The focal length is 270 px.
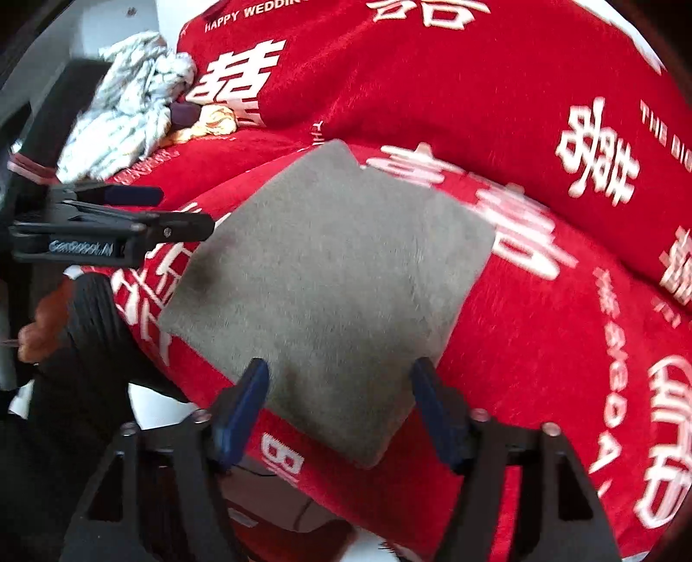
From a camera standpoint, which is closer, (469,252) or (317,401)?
(317,401)

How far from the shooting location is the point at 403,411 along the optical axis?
129 mm

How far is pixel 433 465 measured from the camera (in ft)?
0.453

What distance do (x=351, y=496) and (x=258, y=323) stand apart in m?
0.138

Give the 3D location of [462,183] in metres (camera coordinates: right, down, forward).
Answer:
(0.204, -0.187, 0.384)

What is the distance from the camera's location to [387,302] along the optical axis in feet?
0.509

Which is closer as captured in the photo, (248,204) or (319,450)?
(319,450)

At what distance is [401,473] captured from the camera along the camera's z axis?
0.459 feet

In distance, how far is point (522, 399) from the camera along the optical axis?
0.505ft

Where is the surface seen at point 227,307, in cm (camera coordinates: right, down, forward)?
(-7.6, 0.8, 16.8)

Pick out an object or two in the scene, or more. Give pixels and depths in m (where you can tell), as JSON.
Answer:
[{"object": "black sleeve", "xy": [87, 320]}, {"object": "grey garment", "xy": [329, 281], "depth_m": 0.168}]

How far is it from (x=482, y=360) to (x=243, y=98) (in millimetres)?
750

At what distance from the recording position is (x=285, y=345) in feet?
0.503

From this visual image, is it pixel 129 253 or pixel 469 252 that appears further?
pixel 469 252

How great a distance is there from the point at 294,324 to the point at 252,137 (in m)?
0.629

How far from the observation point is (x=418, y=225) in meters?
0.197

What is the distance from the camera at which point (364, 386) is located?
137 millimetres

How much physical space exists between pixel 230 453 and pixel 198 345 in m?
0.117
